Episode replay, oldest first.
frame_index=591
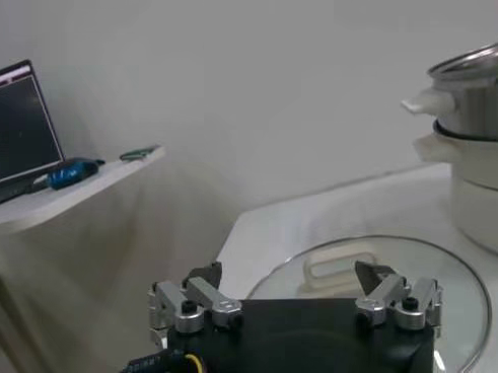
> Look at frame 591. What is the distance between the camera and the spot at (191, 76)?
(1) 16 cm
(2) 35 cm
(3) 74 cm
3
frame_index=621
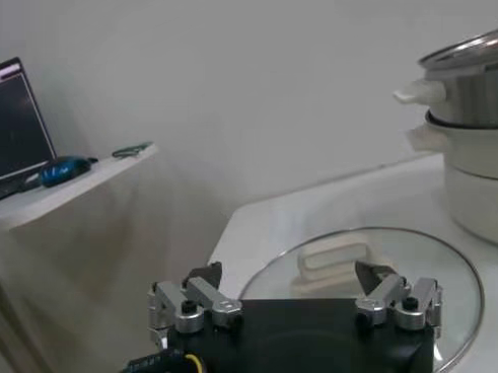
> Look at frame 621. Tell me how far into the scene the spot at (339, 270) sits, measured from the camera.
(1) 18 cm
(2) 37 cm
2
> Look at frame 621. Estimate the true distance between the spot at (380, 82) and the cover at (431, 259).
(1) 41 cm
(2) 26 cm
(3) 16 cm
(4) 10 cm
1
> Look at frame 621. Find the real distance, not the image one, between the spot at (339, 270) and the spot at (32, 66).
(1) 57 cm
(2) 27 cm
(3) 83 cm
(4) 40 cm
3
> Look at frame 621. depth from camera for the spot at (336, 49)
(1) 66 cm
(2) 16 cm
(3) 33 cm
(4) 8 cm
1
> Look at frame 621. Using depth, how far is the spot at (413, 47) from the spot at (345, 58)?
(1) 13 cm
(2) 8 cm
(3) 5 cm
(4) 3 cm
1
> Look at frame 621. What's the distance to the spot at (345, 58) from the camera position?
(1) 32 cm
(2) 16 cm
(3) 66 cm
3
